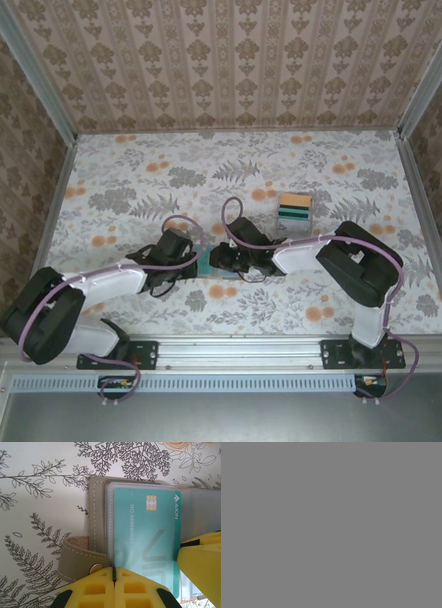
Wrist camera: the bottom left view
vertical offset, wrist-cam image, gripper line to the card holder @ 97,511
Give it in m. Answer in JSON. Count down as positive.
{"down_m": -0.039}

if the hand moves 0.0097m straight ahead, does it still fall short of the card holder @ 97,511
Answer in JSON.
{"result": true}

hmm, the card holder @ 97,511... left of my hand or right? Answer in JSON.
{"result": "left"}

